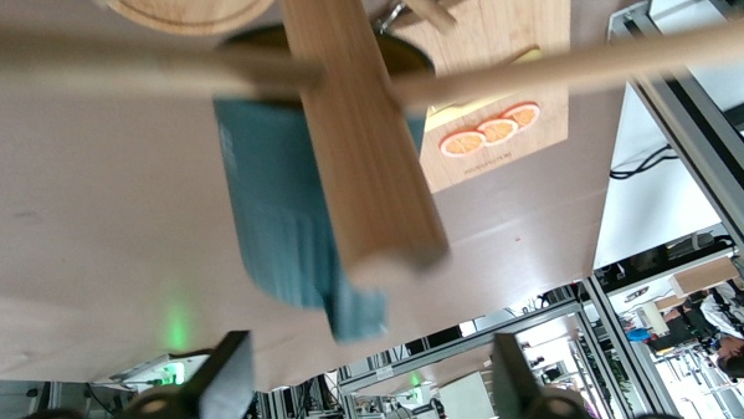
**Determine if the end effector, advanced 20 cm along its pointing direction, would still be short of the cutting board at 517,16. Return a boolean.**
true

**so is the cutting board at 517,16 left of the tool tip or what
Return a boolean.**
false

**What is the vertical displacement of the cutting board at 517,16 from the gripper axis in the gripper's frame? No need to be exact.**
It's 19 cm up.

